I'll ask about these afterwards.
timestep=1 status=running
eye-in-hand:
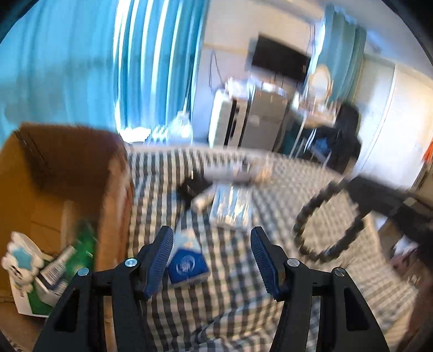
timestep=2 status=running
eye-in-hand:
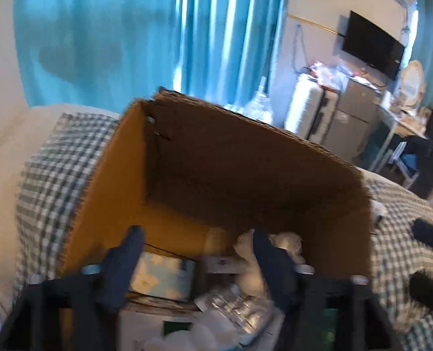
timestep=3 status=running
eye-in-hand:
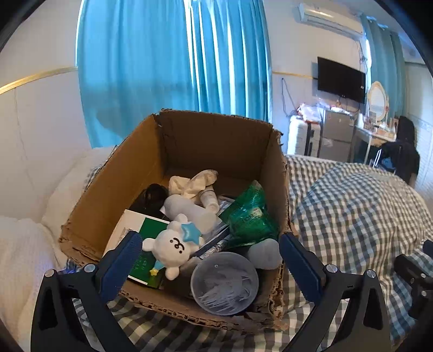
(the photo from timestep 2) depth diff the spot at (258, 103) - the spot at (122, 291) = 1.4 m
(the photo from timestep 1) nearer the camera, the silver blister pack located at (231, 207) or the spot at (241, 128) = the silver blister pack located at (231, 207)
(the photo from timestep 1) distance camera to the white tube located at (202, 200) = 0.3 m
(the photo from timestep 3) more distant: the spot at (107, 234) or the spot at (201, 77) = the spot at (201, 77)
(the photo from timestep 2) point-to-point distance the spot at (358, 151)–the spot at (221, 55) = 1.5 m
